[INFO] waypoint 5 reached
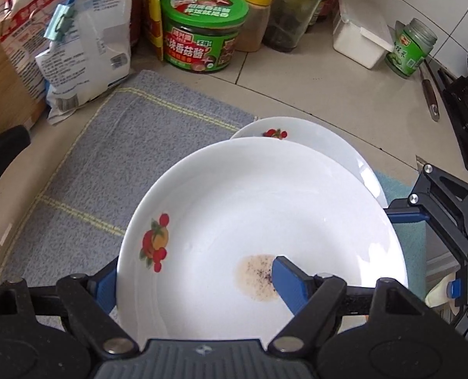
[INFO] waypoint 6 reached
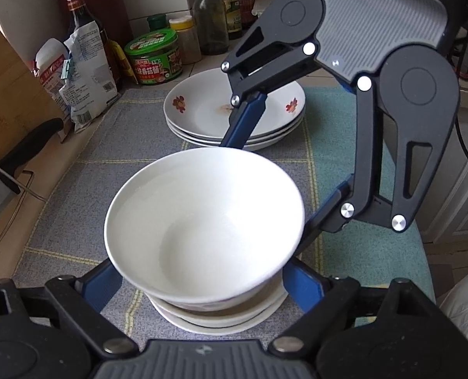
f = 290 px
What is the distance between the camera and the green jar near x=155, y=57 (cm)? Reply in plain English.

Close to 46.5 cm.

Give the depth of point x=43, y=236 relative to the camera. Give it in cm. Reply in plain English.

About 28.4 cm.

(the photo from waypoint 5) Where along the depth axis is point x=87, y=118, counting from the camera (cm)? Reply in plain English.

Its depth is about 26.7 cm.

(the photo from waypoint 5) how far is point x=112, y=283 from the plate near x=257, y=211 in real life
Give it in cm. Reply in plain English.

I'd say 9.5 cm.

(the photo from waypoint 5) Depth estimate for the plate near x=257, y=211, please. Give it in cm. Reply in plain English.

It's about 17.4 cm away.

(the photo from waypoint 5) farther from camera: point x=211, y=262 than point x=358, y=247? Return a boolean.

false

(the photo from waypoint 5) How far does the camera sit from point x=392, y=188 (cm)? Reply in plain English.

Roughly 33.5 cm from the viewpoint.

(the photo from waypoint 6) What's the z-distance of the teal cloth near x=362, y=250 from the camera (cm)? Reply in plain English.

Maybe 25.1 cm.

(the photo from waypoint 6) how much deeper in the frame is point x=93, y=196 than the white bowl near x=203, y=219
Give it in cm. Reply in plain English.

Close to 13.1 cm.

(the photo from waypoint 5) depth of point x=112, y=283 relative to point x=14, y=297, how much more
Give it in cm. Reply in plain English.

Estimated 4.0 cm.

